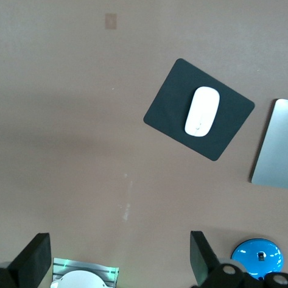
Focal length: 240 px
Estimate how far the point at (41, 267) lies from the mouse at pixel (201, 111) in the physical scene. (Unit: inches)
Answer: 18.3 inches
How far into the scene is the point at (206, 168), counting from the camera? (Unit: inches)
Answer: 23.3 inches
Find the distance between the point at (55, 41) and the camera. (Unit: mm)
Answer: 509 millimeters
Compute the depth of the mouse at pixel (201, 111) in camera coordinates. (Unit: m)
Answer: 0.534 meters
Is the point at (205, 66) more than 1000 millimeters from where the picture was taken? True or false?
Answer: False
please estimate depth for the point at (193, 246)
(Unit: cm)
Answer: 14.1 centimeters
